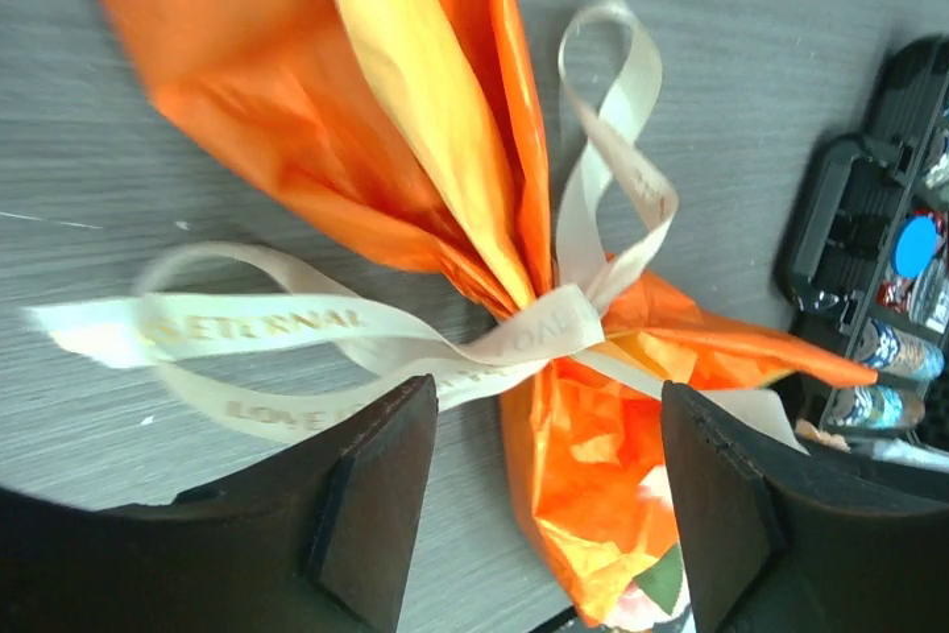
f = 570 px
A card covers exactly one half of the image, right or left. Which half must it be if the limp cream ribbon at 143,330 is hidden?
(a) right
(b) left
b
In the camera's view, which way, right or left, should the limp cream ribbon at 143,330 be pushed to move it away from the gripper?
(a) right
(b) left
b
